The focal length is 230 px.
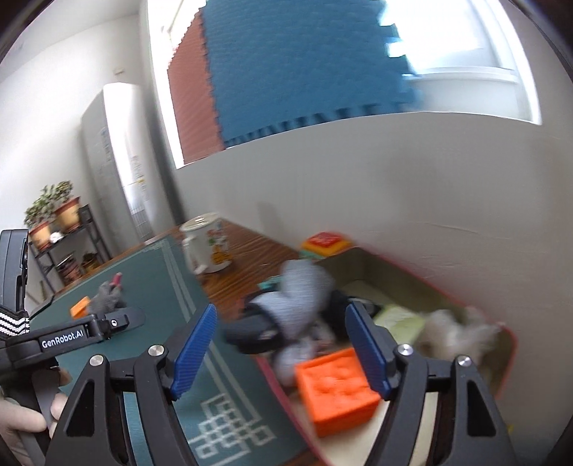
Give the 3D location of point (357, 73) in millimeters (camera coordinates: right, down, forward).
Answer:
(93, -206, 225)

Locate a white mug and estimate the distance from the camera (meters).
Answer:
(208, 243), 0.410 meters

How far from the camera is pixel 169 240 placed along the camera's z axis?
26.96 inches

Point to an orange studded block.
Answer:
(336, 391)

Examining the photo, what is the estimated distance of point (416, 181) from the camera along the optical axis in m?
0.200

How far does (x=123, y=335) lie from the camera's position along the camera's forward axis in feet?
0.925

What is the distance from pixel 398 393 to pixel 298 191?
346 millimetres

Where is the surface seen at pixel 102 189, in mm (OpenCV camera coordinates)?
(-1302, -335, 1176)

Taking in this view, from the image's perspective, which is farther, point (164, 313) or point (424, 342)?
point (164, 313)

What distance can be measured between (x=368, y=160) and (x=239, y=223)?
1.589 ft

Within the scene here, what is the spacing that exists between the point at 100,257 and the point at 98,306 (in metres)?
1.473

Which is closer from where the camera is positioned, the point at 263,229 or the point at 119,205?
the point at 263,229

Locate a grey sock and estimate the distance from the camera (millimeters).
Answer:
(303, 288), 189 millimeters

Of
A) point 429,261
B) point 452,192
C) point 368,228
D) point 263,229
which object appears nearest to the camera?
point 452,192

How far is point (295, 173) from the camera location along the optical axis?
35.8 cm

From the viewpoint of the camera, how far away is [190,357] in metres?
0.073

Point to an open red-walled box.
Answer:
(507,347)

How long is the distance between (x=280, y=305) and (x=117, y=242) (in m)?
1.752

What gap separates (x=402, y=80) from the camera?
19.0cm

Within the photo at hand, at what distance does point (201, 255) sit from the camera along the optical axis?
41.0cm

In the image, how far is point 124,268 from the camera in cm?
56.3
